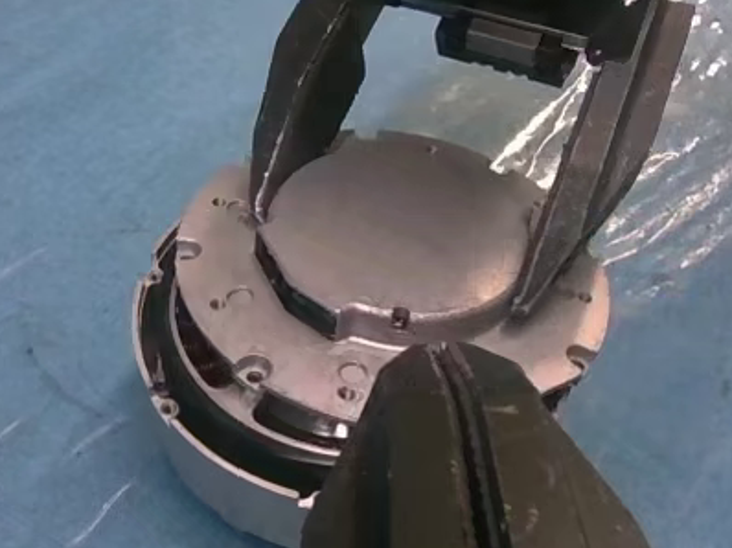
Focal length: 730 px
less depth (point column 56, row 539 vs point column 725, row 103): point column 56, row 539
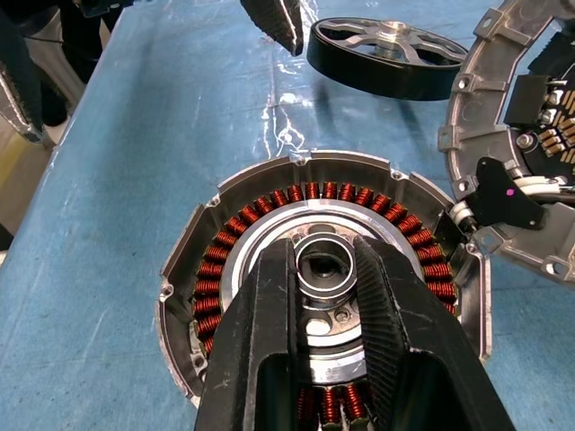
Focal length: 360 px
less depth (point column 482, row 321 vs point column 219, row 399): point column 219, row 399
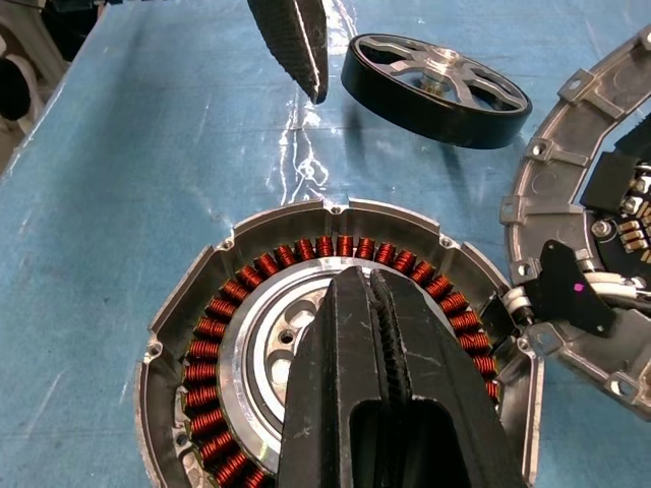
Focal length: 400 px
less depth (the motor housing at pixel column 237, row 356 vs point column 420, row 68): the motor housing at pixel column 237, row 356
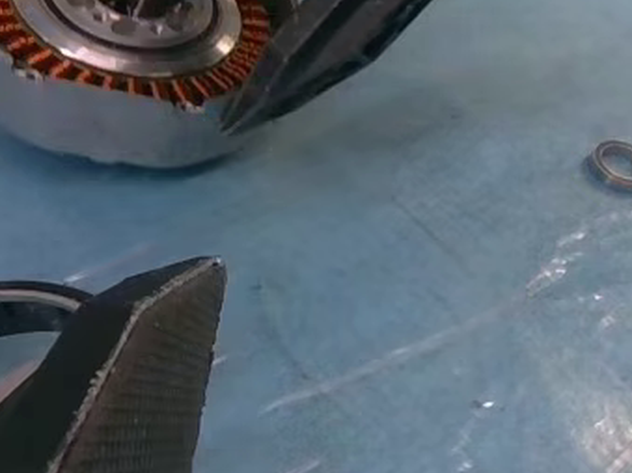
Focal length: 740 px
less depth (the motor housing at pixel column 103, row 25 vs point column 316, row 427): point column 316, row 427
